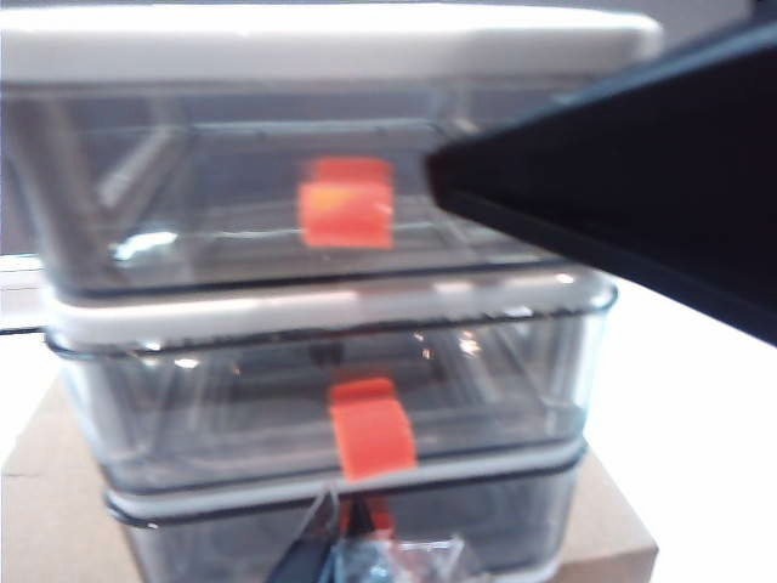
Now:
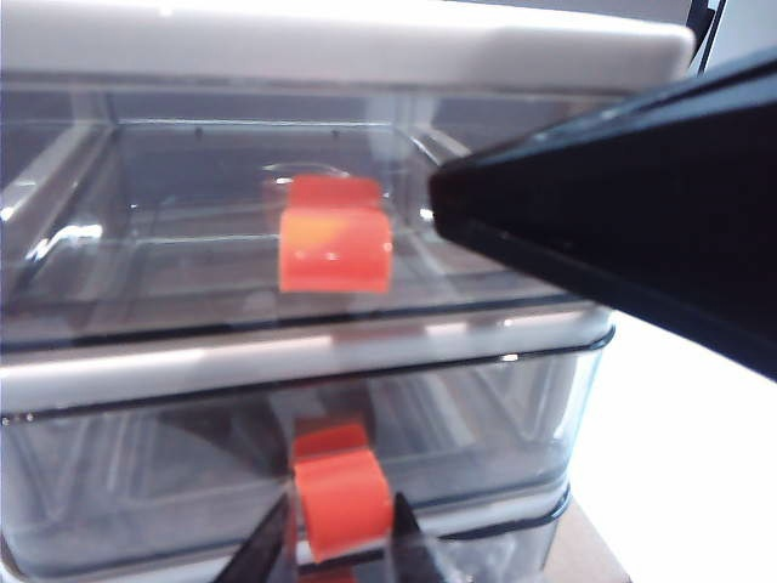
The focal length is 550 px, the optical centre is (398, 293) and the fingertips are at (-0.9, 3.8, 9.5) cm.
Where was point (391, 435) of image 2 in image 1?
[426, 393]
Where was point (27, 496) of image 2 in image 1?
[120, 426]
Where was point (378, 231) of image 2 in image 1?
[383, 197]
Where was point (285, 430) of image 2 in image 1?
[327, 380]
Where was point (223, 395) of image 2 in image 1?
[274, 343]
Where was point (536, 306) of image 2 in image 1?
[536, 269]
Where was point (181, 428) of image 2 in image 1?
[246, 377]
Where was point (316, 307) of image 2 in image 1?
[345, 267]
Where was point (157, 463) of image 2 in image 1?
[227, 405]
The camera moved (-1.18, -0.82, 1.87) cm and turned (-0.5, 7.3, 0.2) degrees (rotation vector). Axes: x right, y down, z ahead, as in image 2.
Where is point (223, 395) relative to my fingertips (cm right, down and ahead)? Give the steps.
Same point in image 1: (274, 343)
Lens distortion: small
Corrected for the turn = (274, 343) rotated by (0.5, -7.3, -0.2) degrees = (198, 341)
Disparity in y = 341 - 395 = -54 px
Pixels from centre = 341 - 293 = 48 px
Depth = (focal length × move down - pixels from centre × move ahead) / disparity = (550 × (-0.82) - 48 × 1.87) / (-54) = (-451 - 89.76) / (-54) = -540.76 / (-54) = 10.0 cm
Right of the camera = (x - centre x) × depth / focal length = (223 - 398) × 10.0 / 550 = -3.2 cm
Down from the camera = (y - centre y) × depth / focal length = (395 - 293) × 10.0 / 550 = 1.9 cm
Offset = (right, down, depth) - fingertips = (-3.2, 1.9, 10.0) - (-0.9, 3.8, 9.5) = (-2.3, -1.9, 0.5) cm
Would the fingertips close on that exact spot? maybe
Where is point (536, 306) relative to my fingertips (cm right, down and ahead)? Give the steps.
Same point in image 1: (536, 269)
Lens distortion: small
Corrected for the turn = (536, 269) rotated by (0.5, -7.3, -0.2) degrees = (463, 264)
Disparity in x = 463 - 536 = -73 px
Pixels from centre = 463 - 398 = 65 px
Depth = (focal length × move right - pixels from centre × move ahead) / disparity = (550 × (-1.18) - 65 × 1.87) / (-73) = (-649 - 121.55) / (-73) = -770.55 / (-73) = 10.6 cm
Right of the camera = (x - centre x) × depth / focal length = (536 - 398) × 10.6 / 550 = 2.7 cm
Down from the camera = (y - centre y) × depth / focal length = (306 - 293) × 10.6 / 550 = 0.3 cm
Offset = (right, down, depth) - fingertips = (2.7, 0.3, 10.6) - (-0.9, 3.8, 9.5) = (3.6, -3.5, 1.1) cm
Would the fingertips close on that exact spot? no
